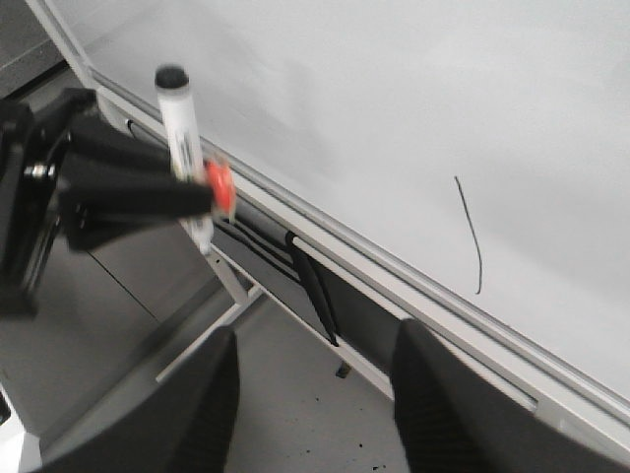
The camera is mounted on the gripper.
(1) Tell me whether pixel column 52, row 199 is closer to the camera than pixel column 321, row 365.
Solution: yep
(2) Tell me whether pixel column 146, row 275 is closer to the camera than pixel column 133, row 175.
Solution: nope
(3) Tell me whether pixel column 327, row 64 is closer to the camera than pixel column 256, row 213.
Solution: yep
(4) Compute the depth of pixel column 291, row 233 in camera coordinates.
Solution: ~554 millimetres
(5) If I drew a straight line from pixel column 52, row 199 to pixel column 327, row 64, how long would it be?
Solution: ~158 millimetres
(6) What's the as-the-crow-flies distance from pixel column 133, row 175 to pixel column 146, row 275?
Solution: ~998 millimetres
